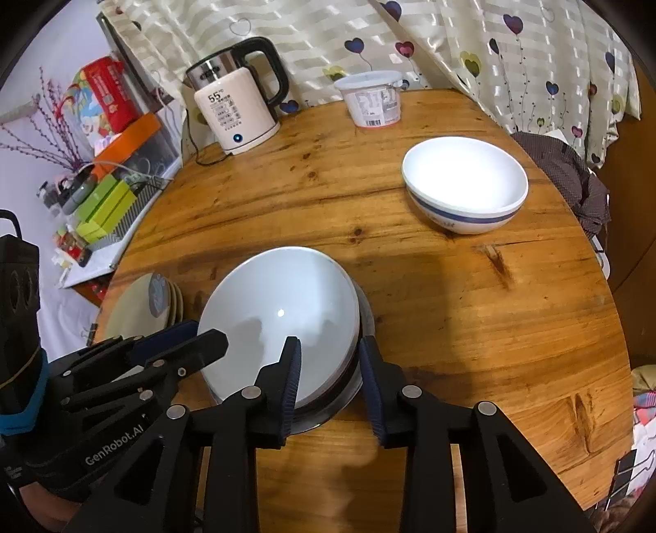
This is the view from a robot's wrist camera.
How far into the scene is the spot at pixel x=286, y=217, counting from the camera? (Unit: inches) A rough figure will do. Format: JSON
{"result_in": 12}
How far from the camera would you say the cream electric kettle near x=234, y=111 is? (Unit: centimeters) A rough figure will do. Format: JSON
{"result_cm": 40}
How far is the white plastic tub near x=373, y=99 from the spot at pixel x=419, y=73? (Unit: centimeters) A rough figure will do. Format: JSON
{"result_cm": 33}
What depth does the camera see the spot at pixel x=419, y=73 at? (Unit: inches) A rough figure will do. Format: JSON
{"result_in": 18}
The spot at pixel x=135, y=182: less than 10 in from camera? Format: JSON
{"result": false}
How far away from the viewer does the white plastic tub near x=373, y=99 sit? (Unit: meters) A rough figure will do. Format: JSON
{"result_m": 0.32}
